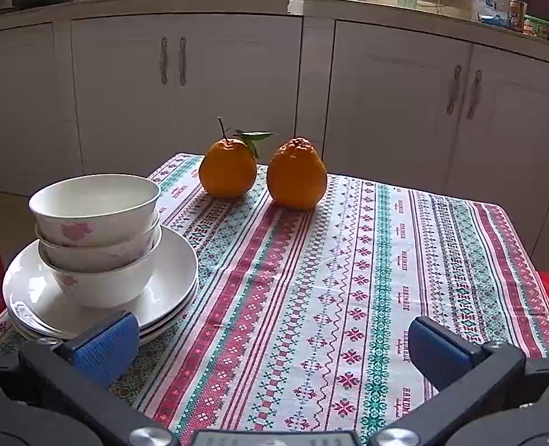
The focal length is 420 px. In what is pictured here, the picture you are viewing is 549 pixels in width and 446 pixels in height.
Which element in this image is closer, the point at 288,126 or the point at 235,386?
the point at 235,386

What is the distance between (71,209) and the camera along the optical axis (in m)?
0.339

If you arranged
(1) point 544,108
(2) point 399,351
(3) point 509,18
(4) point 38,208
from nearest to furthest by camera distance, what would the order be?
(4) point 38,208, (2) point 399,351, (1) point 544,108, (3) point 509,18

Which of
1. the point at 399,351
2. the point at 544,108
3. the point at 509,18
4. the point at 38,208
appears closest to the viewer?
the point at 38,208

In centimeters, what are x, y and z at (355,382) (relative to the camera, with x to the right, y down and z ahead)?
(6.5, 12.9, 31.8)

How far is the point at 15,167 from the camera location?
1.439 metres

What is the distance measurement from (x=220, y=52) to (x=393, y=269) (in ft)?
2.918

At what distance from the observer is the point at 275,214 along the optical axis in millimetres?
549

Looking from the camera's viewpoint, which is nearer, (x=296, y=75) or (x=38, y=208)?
(x=38, y=208)

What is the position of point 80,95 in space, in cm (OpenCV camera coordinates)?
(-64.4, -42.2, 124.3)

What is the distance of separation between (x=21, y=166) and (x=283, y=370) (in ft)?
5.028

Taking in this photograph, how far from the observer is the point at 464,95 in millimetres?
1043

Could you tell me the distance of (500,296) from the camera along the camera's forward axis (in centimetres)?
42.4

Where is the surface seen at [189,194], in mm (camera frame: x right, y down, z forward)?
(-120, -40, 582)

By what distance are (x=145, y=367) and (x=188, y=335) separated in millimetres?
51

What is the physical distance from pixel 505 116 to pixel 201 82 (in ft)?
2.928

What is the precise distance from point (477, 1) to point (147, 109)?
1227 mm

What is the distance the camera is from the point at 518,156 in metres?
1.087

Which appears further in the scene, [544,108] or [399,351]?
[544,108]

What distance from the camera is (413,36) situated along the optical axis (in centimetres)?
99.4

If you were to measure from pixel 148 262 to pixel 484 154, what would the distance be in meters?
1.086

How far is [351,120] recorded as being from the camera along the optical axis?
1.147 m

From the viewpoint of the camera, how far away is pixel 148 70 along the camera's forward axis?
1.168m
